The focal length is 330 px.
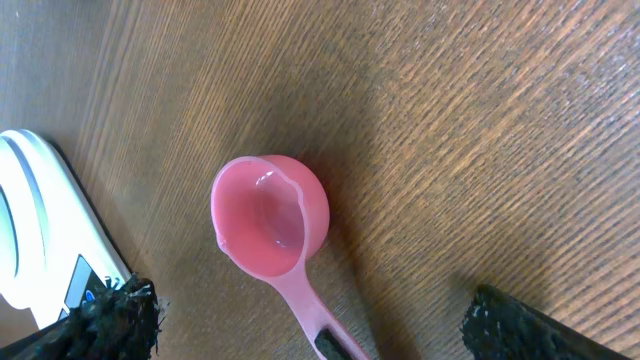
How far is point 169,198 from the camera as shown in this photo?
0.613ft

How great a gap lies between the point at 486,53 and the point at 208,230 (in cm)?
14.6

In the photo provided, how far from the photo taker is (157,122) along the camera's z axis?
0.602 ft

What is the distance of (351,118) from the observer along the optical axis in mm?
116

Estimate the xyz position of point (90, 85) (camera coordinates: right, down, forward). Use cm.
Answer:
(-15.7, -6.5, 22.3)

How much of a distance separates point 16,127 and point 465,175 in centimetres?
41.5

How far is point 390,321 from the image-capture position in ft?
0.388

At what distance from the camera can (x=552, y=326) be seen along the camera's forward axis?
2.71 inches

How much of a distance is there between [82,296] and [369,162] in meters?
0.237

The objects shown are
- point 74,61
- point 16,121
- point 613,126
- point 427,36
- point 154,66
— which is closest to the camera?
point 613,126

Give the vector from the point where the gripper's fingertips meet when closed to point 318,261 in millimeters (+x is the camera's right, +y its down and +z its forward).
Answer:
(1, -1, 38)

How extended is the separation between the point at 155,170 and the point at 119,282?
8.2cm

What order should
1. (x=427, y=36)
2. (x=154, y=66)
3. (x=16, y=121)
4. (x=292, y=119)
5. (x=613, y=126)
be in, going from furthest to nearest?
(x=16, y=121) > (x=154, y=66) > (x=292, y=119) > (x=427, y=36) > (x=613, y=126)

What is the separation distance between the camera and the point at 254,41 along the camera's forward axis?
13.6cm

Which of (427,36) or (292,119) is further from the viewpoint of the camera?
(292,119)

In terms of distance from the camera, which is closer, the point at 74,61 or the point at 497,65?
the point at 497,65

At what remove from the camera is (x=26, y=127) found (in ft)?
1.000

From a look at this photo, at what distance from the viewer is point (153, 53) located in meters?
0.176

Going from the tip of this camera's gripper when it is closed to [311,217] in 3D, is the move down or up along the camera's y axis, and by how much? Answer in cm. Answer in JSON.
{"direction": "up", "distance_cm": 2.2}

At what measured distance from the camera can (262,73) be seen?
0.446 feet

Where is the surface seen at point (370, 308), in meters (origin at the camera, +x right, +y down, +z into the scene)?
(0.020, 0.049, 0.122)

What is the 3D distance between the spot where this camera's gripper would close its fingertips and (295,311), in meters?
0.021

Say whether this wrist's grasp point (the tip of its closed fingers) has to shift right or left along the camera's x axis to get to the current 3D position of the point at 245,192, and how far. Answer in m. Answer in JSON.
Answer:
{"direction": "left", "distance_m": 0.029}

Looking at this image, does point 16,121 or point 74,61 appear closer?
point 74,61

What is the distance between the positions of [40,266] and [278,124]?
23.6cm

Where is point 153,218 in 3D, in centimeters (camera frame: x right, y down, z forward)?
(-10.1, 2.4, 20.0)
